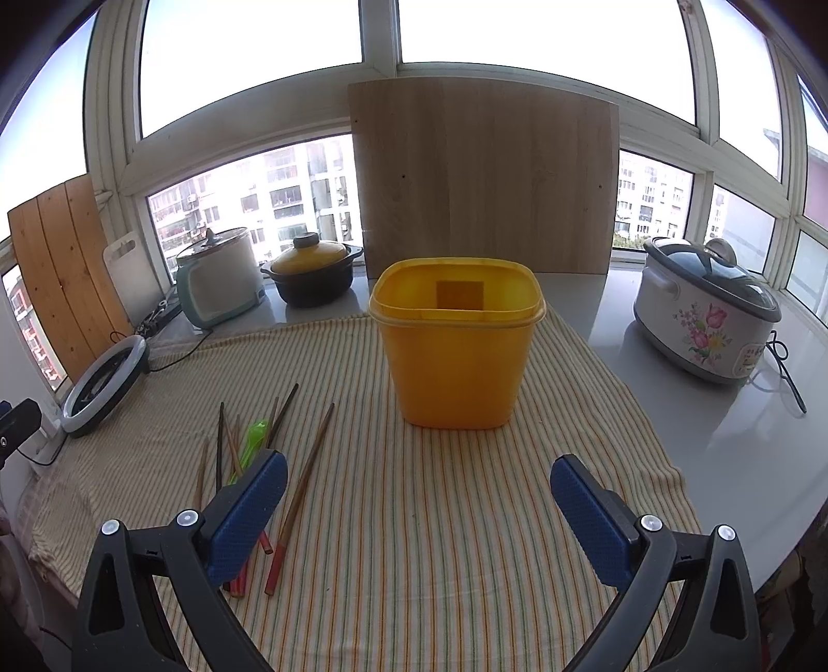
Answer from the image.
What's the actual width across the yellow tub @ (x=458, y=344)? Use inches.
4.7 in
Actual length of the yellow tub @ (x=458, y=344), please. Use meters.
0.174 m
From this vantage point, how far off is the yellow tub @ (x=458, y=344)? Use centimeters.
24.0 cm
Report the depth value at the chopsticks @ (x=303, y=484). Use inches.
10.7 in
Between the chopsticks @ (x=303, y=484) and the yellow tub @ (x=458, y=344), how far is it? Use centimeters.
19.2 cm
